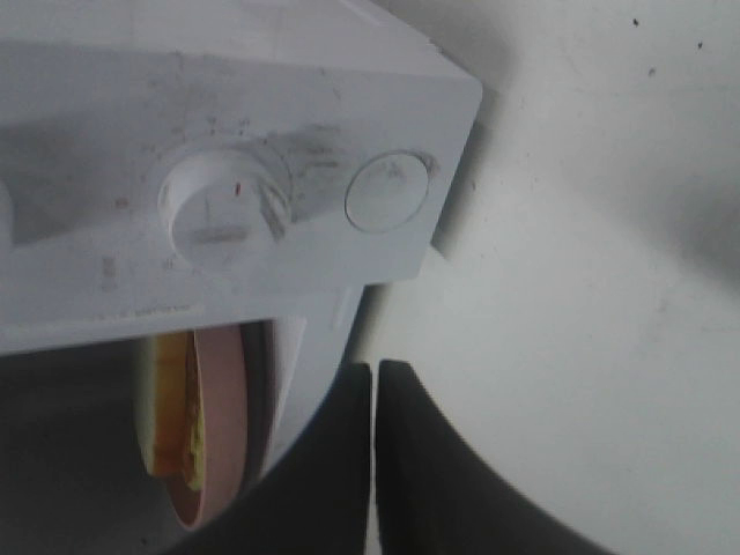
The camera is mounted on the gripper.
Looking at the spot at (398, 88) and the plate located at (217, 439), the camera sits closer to the spot at (398, 88).
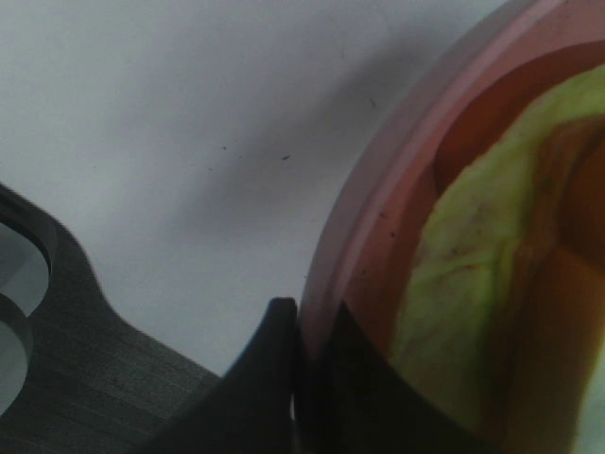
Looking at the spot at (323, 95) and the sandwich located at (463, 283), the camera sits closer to the sandwich located at (463, 283).
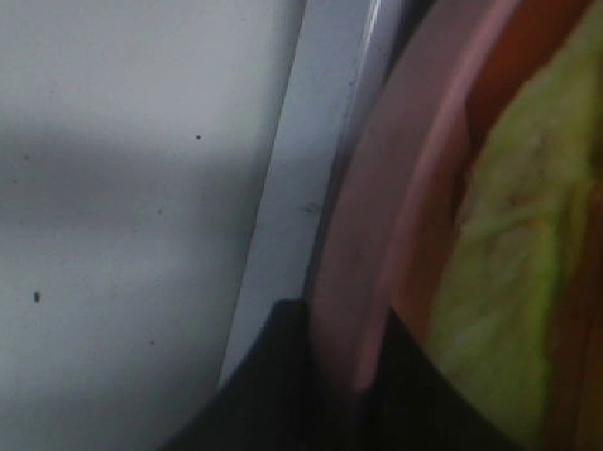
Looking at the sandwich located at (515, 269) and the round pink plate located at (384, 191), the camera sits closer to the round pink plate.
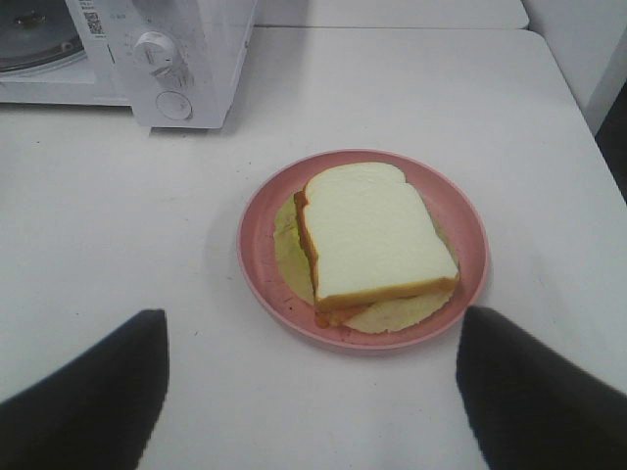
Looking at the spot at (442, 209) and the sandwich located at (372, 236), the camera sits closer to the sandwich located at (372, 236).
